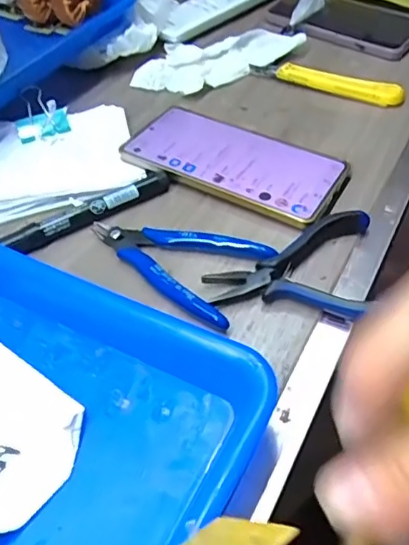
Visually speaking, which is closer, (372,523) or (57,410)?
(372,523)

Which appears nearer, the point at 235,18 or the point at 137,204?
the point at 137,204

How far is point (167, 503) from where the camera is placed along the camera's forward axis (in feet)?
0.873

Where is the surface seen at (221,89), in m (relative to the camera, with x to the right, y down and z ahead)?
(0.015, -0.164, 0.486)

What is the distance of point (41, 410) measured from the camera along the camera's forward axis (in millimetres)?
299

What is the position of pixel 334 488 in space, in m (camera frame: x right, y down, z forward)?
(0.033, 0.054, 0.140)

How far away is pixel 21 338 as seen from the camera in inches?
13.08

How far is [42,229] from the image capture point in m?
0.373

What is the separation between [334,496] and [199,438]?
151 mm

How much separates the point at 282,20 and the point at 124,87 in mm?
188

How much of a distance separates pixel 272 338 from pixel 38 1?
1.245 ft

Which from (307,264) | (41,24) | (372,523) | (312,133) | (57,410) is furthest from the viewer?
(41,24)

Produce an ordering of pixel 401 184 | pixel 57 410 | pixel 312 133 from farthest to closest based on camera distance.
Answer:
pixel 312 133
pixel 401 184
pixel 57 410

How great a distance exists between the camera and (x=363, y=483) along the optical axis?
13.8 centimetres

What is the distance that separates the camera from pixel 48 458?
0.282 metres

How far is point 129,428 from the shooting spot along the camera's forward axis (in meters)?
0.292

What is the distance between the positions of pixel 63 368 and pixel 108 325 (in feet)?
0.111

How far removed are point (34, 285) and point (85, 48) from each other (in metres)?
0.267

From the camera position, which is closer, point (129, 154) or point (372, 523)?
point (372, 523)

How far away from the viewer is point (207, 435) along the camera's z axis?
0.933ft

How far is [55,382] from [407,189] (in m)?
0.266

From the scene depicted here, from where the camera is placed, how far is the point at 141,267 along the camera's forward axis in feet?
1.162

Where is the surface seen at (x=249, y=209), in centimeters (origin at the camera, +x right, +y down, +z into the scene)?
(3.2, -4.4, 38.4)
